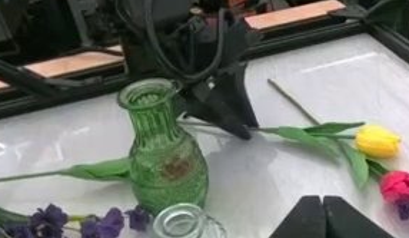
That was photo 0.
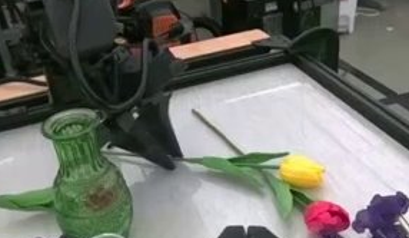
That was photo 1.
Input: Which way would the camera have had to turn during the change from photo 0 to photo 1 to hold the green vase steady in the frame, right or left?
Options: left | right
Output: left
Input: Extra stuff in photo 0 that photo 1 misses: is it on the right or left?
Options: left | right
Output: left
